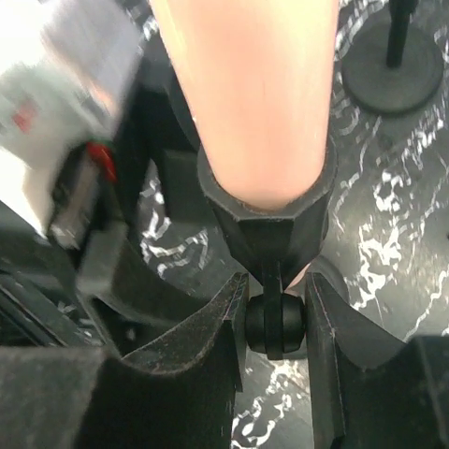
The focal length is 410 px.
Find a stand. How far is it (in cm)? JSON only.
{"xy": [391, 83], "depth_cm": 43.6}
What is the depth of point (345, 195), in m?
0.446
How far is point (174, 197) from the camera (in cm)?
23.7
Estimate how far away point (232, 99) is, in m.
0.084
